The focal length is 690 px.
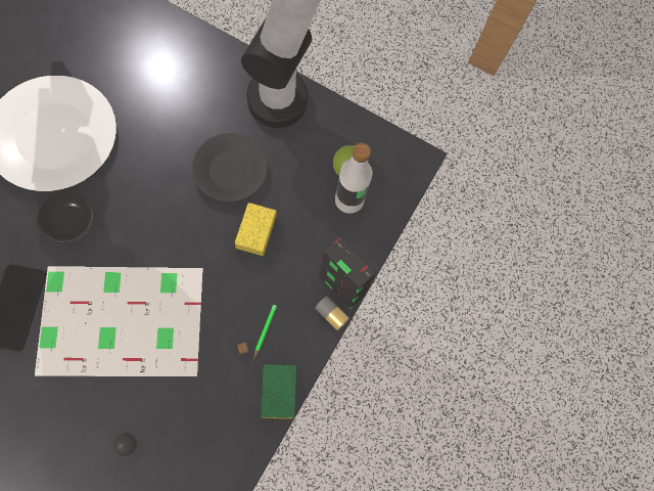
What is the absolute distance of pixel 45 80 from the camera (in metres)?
1.44

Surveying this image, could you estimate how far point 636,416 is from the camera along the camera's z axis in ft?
7.18

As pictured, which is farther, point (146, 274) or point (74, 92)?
point (74, 92)

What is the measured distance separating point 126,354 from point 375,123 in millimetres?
692

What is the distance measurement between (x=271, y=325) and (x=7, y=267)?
517 millimetres

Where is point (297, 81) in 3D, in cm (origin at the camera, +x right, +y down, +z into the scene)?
(-6.1, -34.5, 145.9)

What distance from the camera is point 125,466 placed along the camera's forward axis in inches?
48.79

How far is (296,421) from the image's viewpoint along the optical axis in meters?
2.12

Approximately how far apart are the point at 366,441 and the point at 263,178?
3.448ft

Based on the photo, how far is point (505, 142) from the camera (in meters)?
2.46

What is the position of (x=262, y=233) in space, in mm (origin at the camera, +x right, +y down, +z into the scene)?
(-126, -23, 1348)

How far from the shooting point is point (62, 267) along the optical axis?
1342 mm

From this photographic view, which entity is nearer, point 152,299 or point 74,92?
point 152,299

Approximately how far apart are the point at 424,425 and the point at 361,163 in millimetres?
1182

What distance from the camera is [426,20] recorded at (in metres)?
2.59

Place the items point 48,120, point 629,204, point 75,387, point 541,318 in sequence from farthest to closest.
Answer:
point 629,204 > point 541,318 > point 48,120 > point 75,387

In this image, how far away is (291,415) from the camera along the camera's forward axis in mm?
1251

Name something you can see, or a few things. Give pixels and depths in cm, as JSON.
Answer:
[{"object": "sponge", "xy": [255, 229], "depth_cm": 135.0}, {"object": "bottle", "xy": [354, 180], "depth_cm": 126.8}, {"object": "plate", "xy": [229, 167], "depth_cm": 142.3}]
